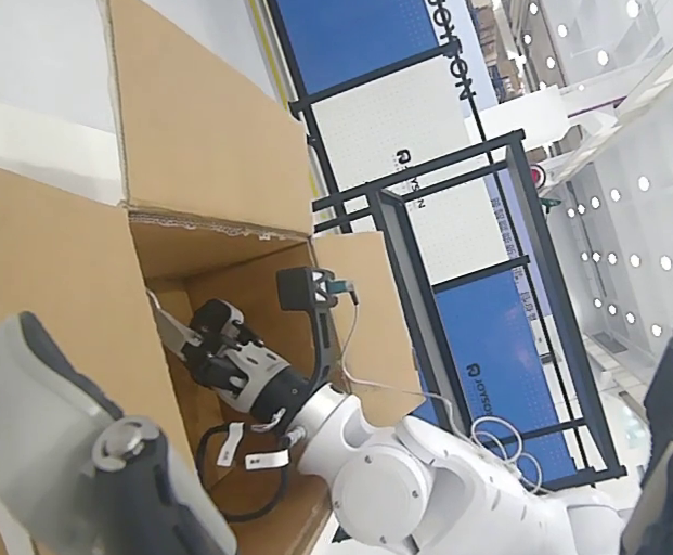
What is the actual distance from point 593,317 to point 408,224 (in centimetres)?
575.2

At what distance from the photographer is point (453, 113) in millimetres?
3166

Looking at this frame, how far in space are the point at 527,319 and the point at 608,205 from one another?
3.894 metres

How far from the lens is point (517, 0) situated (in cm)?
579.1

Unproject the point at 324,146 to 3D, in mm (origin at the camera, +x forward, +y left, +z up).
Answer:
(3411, 72, 835)

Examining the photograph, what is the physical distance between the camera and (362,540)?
395mm

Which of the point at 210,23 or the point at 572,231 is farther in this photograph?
the point at 572,231

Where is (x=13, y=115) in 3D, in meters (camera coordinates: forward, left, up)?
(0.475, 0.269, 0.136)

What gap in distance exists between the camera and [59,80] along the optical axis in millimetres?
1584

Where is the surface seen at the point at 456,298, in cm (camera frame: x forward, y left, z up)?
(329.6, -77.2, -13.6)

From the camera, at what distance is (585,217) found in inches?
246.20

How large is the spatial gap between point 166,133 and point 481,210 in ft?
10.107

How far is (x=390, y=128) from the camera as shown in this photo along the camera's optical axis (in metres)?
3.279

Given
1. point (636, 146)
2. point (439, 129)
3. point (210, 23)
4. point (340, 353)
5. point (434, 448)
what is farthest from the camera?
point (636, 146)

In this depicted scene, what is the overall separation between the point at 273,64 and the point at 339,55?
1.370ft

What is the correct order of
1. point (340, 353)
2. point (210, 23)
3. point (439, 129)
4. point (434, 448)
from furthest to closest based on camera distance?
1. point (439, 129)
2. point (210, 23)
3. point (340, 353)
4. point (434, 448)

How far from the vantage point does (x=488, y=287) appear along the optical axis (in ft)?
10.615

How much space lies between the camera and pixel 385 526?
387 millimetres

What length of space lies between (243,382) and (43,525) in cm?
37.0

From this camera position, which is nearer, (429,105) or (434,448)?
(434,448)

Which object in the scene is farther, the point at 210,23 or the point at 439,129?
the point at 439,129

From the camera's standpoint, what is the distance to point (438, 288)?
3.319 metres

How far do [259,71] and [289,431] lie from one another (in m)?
3.054
